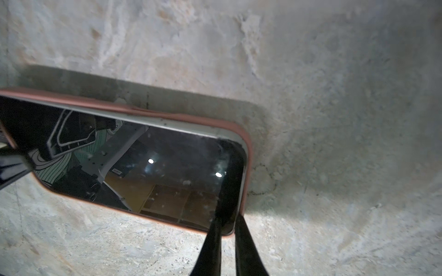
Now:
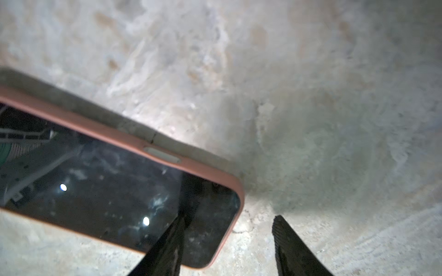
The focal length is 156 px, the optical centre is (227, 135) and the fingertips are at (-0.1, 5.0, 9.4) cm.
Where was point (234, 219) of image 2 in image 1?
[243, 177]
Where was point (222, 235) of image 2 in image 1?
[236, 198]
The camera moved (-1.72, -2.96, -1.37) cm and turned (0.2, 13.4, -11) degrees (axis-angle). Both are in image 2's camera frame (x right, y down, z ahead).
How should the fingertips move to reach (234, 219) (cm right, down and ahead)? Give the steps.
Match in image 1: (243, 177)
Lens distortion: small
With the camera's turn undone = (243, 177) rotated by (-0.2, -13.4, 11) degrees = (198, 177)
Parallax in y = 177 − 219 = -42 px
Pixels from centre = 177 − 135 = 42 px
Depth = (focal length × move down − pixels from centre × move ahead) ÷ parallax = (156 × (-2.96) − 42 × (-1.37)) ÷ (-42) = (-461.76 − (-57.54)) ÷ (-42) = -404.22 ÷ (-42) = 9.6 cm
Right of the camera ≈ 0.4 cm
Down from the camera ≈ 4.8 cm
From the fingertips = (right, down, depth) − fingertips = (0.4, 4.8, 9.6) − (-0.1, 5.0, 9.4) = (0.5, -0.2, 0.2) cm
Would closing now pinch that exact spot? yes
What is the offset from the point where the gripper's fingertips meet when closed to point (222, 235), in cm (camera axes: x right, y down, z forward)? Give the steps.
Match in image 1: (236, 198)
Lens distortion: small
With the camera's turn undone = (236, 198) rotated by (-0.2, -13.4, 11) degrees = (187, 197)
Parallax in y = 197 − 235 = -38 px
Pixels from centre = 197 − 135 = 62 px
Depth = (focal length × move down − pixels from centre × move ahead) ÷ parallax = (156 × (-2.96) − 62 × (-1.37)) ÷ (-38) = (-461.76 − (-84.94)) ÷ (-38) = -376.82 ÷ (-38) = 9.9 cm
Right of the camera ≈ -0.3 cm
Down from the camera ≈ 6.0 cm
From the fingertips = (right, down, depth) − fingertips = (-0.3, 6.0, 9.9) − (-0.1, 5.0, 9.4) = (-0.2, 1.0, 0.5) cm
Would closing now pinch that exact spot? maybe
